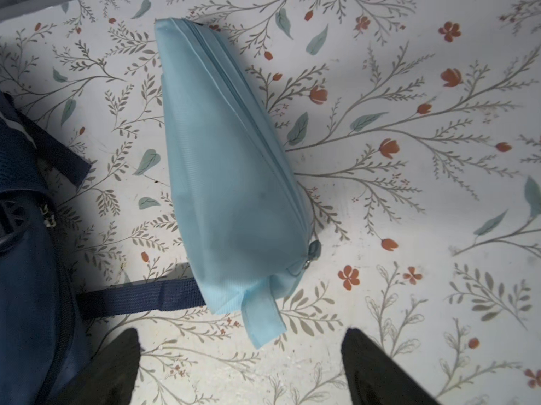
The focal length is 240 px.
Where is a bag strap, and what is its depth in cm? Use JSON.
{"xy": [136, 297], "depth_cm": 22.1}
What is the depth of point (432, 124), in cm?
19.5
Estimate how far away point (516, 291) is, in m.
0.17
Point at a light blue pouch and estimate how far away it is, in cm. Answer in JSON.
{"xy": [231, 165], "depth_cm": 15.0}
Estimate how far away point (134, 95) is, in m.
0.25
